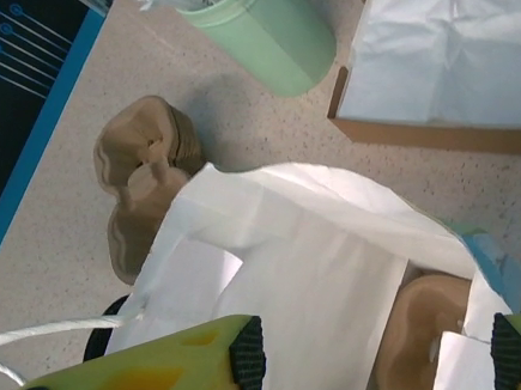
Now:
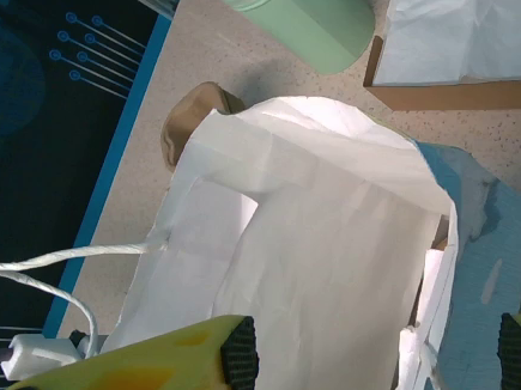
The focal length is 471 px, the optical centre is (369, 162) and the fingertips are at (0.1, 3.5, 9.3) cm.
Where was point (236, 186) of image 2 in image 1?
[220, 242]
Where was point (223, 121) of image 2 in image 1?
[216, 176]
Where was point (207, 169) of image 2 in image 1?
[193, 226]
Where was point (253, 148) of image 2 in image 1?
[242, 203]
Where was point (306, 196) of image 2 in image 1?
[287, 248]
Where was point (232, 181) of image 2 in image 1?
[217, 237]
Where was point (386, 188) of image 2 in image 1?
[362, 236]
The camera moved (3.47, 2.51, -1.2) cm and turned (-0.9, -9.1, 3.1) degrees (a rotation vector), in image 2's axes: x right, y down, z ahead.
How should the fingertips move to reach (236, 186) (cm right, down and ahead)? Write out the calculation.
Match in image 1: (220, 242)
Lens distortion: small
With the camera's turn undone = (220, 242) rotated by (0.9, 9.1, -3.1) degrees = (303, 237)
Shift in x = 303 - 236 = 67 px
Pixels from centre = 303 - 369 = -66 px
Depth = (focal length * move right - pixels from centre * move ahead) / shift = (471 * 3.47 - (-66) * (-1.2)) / 67 = (1634.37 - 79.2) / 67 = 1555.17 / 67 = 23.2 cm
Right of the camera = (x - centre x) * depth / focal length = (236 - 369) * 23.2 / 471 = -6.6 cm
Down from the camera = (y - centre y) * depth / focal length = (186 - 162) * 23.2 / 471 = 1.2 cm
Offset = (right, down, depth) - fingertips = (-6.6, 1.2, 23.2) - (0.1, 3.5, 9.3) = (-6.7, -2.3, 13.9) cm
Between the fingers? no
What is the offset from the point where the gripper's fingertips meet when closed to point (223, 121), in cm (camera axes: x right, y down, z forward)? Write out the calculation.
Match in image 1: (216, 176)
Lens distortion: small
With the camera's turn undone = (216, 176) rotated by (0.9, 9.1, -3.1) degrees = (296, 174)
Shift in x = 296 - 223 = 73 px
Pixels from centre = 296 - 369 = -73 px
Depth = (focal length * move right - pixels from centre * move ahead) / shift = (471 * 3.47 - (-73) * (-1.2)) / 73 = (1634.37 - 87.6) / 73 = 1546.77 / 73 = 21.2 cm
Right of the camera = (x - centre x) * depth / focal length = (223 - 369) * 21.2 / 471 = -6.6 cm
Down from the camera = (y - centre y) * depth / focal length = (121 - 162) * 21.2 / 471 = -1.8 cm
Offset = (right, down, depth) - fingertips = (-6.6, -1.8, 21.2) - (0.1, 3.5, 9.3) = (-6.7, -5.3, 11.9) cm
Between the fingers? no
